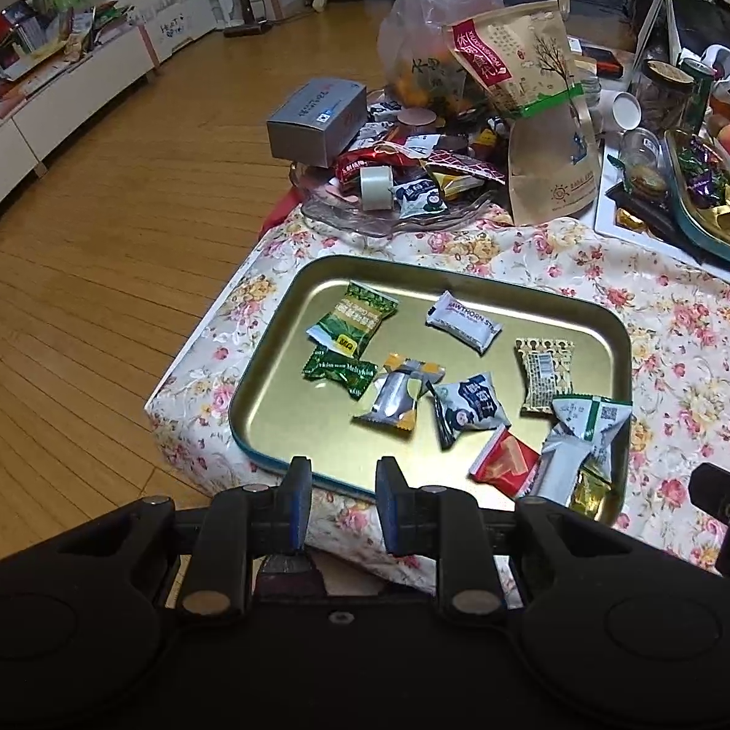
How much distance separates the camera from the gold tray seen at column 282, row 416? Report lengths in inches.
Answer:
14.3 inches
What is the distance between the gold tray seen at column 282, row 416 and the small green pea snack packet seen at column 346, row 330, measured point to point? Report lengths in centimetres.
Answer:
9.2 centimetres
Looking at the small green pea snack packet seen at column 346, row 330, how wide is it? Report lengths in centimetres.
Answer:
4.3 centimetres
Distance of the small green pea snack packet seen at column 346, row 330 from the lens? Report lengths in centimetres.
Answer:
39.1 centimetres
